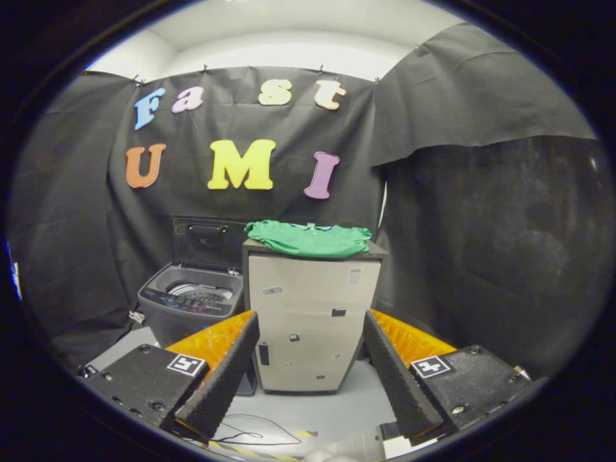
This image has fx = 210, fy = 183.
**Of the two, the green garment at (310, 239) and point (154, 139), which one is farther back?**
Point (154, 139)

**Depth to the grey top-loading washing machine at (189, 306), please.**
52.1 centimetres

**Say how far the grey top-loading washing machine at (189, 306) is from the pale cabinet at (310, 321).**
36.7 centimetres

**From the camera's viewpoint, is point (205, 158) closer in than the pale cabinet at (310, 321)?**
No

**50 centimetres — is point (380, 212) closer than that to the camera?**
No

